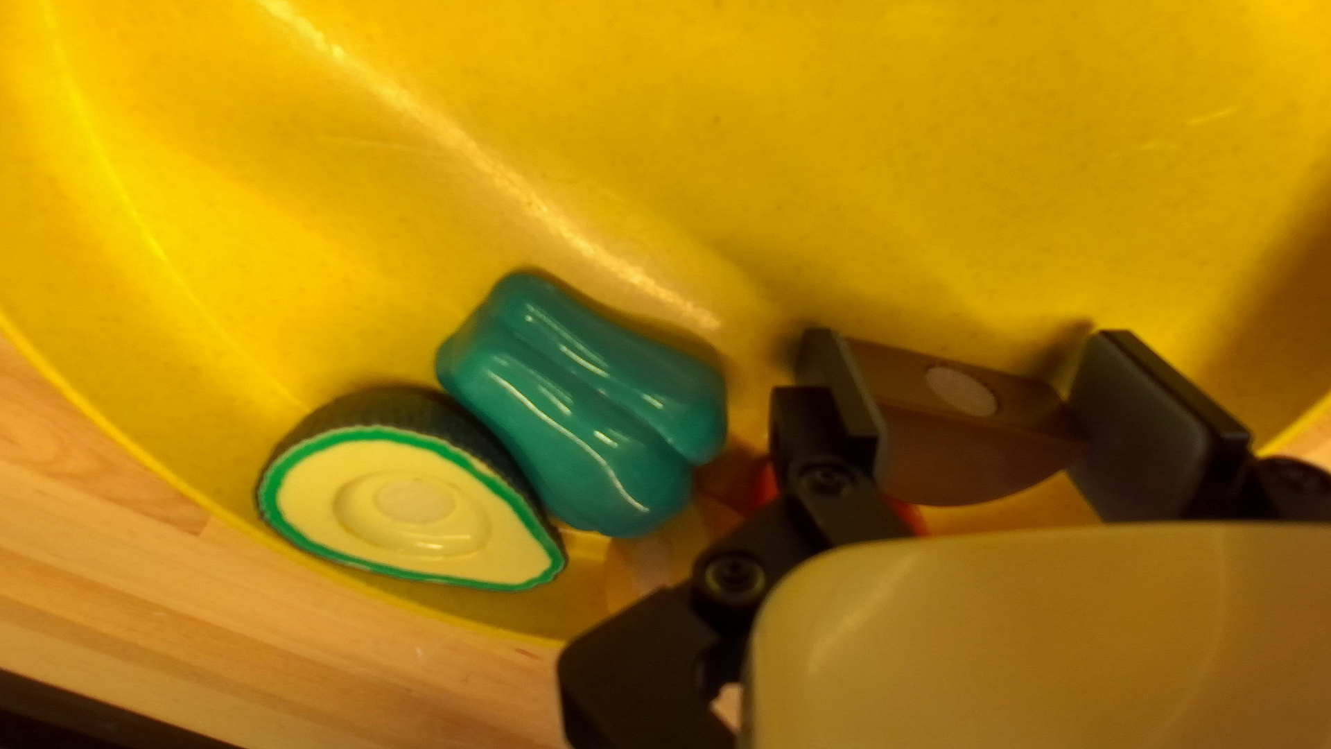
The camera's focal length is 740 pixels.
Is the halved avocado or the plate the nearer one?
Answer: The plate
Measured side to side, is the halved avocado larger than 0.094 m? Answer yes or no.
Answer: No
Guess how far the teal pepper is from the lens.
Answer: Approximately 0.139 m
